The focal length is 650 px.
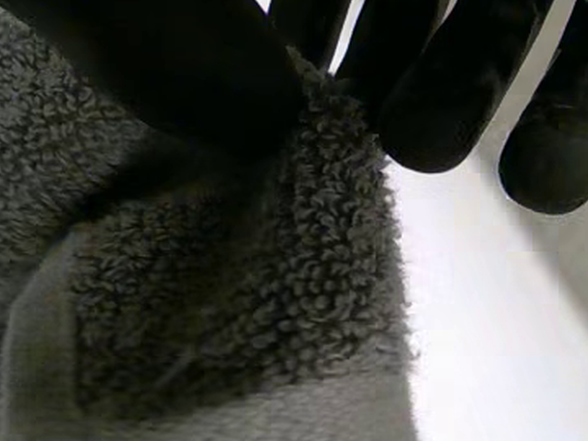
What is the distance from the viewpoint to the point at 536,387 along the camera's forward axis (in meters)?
0.566

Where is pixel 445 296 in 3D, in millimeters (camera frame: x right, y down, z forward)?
(135, 68, 565)

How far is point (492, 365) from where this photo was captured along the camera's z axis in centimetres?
54.8

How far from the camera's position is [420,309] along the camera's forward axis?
0.535 m

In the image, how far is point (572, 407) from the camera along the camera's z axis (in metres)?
0.582

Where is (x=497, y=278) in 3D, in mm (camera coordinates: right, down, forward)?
(206, 59, 637)

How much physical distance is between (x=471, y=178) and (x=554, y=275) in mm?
145

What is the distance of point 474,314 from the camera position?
57.6cm

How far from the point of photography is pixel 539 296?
667 millimetres

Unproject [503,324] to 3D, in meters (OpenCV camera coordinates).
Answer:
(0.199, 0.098, 0.597)

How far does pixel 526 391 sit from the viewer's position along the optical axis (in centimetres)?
55.5

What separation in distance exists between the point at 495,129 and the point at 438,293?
0.946 feet

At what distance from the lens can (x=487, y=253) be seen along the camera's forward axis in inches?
25.80

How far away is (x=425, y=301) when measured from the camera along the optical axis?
1.780ft
